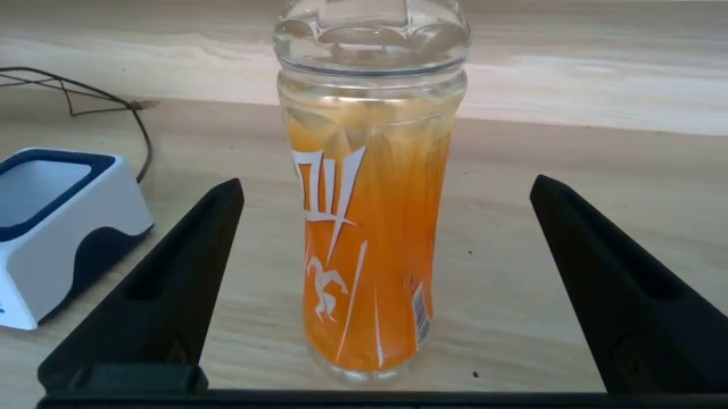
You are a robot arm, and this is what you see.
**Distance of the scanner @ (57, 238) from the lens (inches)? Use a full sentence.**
The distance between the lens and the scanner @ (57, 238) is 8.9 in.

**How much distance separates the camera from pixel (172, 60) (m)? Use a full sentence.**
The distance between the lens and pixel (172, 60) is 0.577 m.

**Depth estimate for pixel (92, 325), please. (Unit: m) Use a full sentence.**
Relative to the camera, pixel (92, 325) sits at a depth of 0.069 m.

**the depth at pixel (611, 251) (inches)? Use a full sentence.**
Pixel (611, 251) appears at a camera distance of 3.5 in.

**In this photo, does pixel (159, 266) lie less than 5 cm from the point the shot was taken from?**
nope

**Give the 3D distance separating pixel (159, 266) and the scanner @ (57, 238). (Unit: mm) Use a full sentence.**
The direct distance between pixel (159, 266) and the scanner @ (57, 238) works out to 198 mm.

